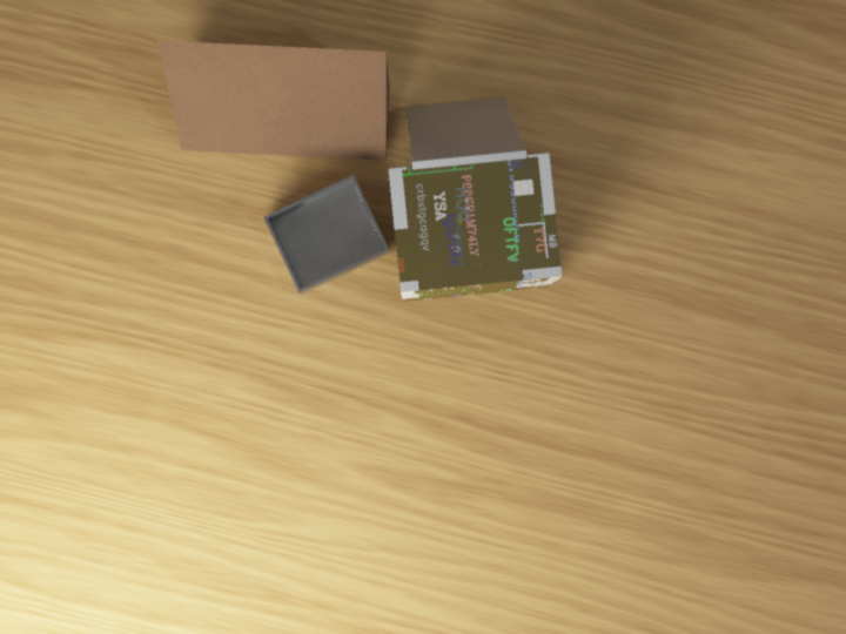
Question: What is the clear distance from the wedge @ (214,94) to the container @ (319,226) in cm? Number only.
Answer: 1.5

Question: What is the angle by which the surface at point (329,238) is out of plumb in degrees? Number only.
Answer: 90

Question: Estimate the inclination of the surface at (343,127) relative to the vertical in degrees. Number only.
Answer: 31

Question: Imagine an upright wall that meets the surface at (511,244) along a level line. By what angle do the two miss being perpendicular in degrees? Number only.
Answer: 0

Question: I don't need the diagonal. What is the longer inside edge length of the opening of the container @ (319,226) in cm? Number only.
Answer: 6.9

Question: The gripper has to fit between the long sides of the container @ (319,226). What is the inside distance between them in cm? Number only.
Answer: 5.7

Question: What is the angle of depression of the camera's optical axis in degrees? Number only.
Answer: 87

